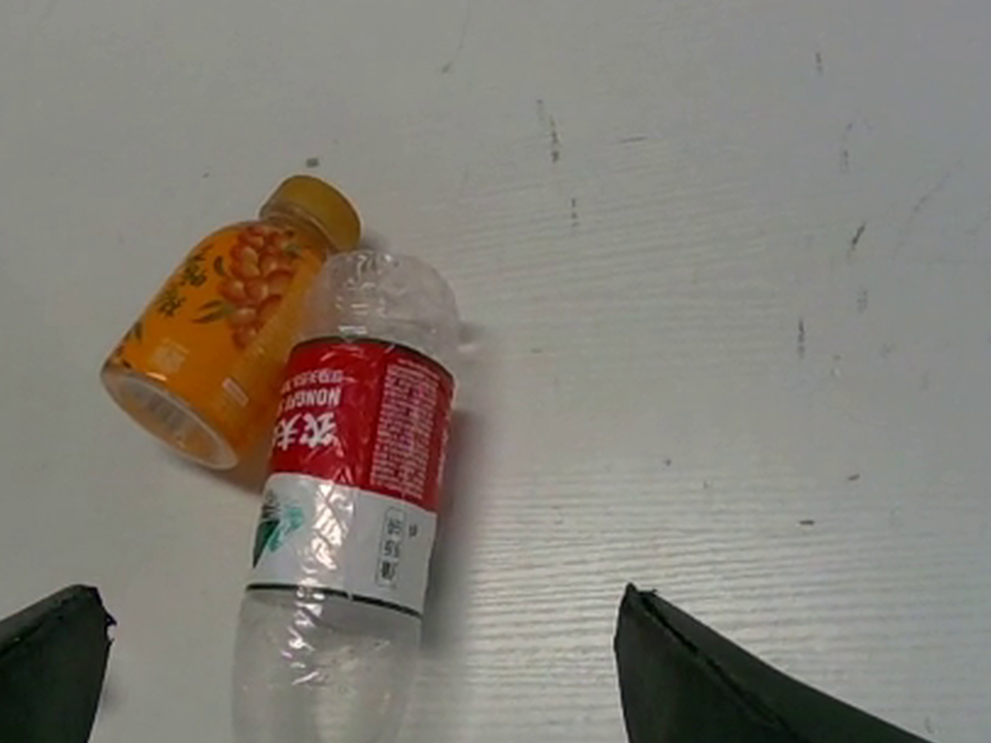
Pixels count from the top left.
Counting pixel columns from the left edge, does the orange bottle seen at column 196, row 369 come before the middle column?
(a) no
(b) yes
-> b
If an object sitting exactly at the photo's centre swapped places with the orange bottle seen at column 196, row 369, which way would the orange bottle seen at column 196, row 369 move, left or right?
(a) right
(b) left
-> a
